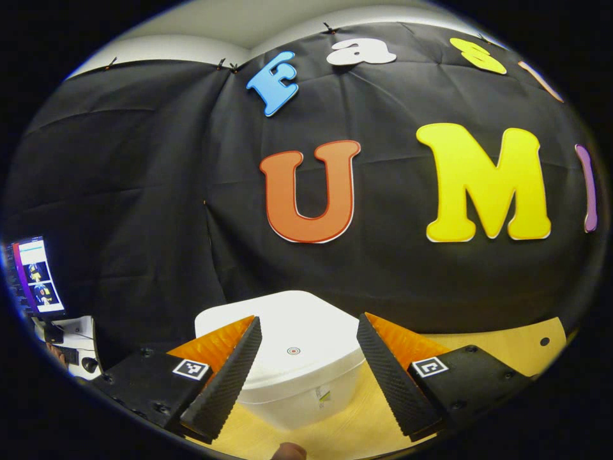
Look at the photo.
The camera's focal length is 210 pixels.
Prompt: what is distance between the point at <384, 91> and the point at <463, 140>
Use inches. Roughly is fine.
Response: 10in

Prompt: What's the as-the-crow-flies distance from the point at <270, 341> to the point at <266, 371>? Use inches. Roughly is fine.
Response: 2in

Prompt: Is the gap between the camera and the point at <407, 98> smaller than 10in? Return a boolean.
Response: False

Prompt: What distance is there between the point at <332, 115> and the point at <407, 98>? Use inches. Roughly is fine.
Response: 8in

Prompt: Find the depth of the point at <270, 341>. Use inches. Roughly is fine.
Response: 8in

Prompt: distance camera the point at <350, 266>
Use inches. Roughly is fine.
Response: 19in

Prompt: Depth reading at the point at <332, 115>? Use inches. Roughly is fine.
Response: 19in

